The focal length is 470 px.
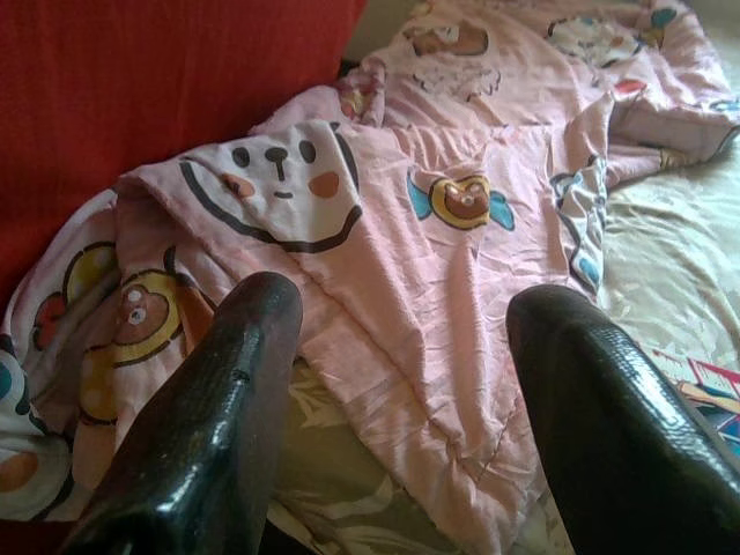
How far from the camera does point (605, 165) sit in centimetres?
58.1

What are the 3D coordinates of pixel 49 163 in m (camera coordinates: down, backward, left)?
(-0.090, -0.352, 0.241)

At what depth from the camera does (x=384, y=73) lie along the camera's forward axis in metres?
0.787

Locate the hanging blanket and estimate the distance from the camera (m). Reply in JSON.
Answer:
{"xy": [463, 266], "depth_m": 0.445}

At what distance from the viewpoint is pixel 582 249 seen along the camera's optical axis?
505mm

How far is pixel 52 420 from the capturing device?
37.5 cm

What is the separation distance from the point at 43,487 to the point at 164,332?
0.155 metres

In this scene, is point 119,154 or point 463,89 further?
point 463,89

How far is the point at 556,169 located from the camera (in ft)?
1.942

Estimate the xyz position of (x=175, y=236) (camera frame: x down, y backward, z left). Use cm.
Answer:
(-3.8, -38.9, 16.1)

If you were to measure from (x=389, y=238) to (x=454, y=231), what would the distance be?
0.277 ft

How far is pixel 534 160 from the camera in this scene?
59.4cm

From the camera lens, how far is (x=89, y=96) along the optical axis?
34.8cm

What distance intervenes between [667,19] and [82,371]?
4.154 ft

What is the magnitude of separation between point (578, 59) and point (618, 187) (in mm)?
427

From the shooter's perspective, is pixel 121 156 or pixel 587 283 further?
pixel 587 283

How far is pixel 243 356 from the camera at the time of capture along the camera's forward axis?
69 mm

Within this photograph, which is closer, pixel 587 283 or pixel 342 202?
pixel 342 202
